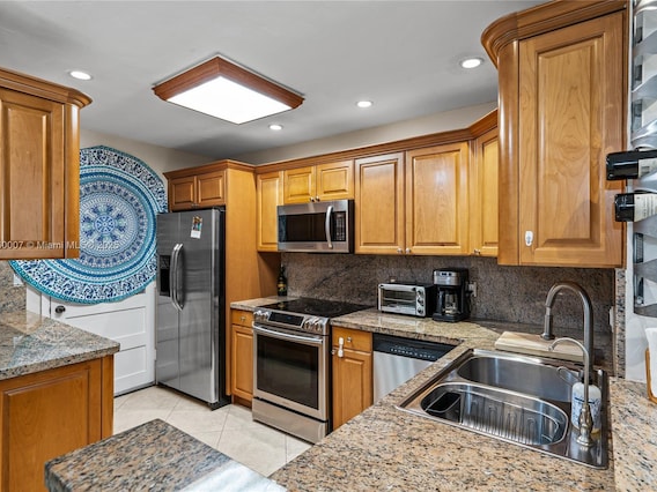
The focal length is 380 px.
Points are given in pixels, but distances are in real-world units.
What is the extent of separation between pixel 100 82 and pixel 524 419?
9.55 feet

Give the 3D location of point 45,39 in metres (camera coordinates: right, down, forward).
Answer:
(-1.40, -1.02, 1.92)

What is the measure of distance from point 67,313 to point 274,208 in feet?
6.60

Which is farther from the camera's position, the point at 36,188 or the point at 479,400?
the point at 36,188

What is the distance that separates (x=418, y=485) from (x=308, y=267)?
2967 millimetres

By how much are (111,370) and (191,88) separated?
163 cm

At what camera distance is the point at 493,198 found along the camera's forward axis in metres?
2.33

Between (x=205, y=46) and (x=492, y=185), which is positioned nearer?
(x=205, y=46)

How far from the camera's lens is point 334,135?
11.7 ft

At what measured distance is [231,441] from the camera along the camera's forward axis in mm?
2849

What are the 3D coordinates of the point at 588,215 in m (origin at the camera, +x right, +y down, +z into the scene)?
(0.99, -0.12, 1.40)

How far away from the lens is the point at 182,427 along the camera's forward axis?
120 inches

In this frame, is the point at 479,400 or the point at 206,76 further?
the point at 206,76

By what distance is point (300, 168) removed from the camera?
338 centimetres

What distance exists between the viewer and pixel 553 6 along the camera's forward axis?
56.4 inches

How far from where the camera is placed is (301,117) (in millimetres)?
3044

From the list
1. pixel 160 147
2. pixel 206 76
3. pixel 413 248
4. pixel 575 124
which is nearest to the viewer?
pixel 575 124

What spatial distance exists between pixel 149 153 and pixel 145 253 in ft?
3.34

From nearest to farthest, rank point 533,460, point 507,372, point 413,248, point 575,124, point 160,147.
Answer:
point 533,460
point 575,124
point 507,372
point 413,248
point 160,147

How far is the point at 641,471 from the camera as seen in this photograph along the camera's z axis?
2.44ft

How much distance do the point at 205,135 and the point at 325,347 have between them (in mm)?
2268

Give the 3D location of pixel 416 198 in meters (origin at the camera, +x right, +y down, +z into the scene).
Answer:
(0.65, -0.35, 2.72)

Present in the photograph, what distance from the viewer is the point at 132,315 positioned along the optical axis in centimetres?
377
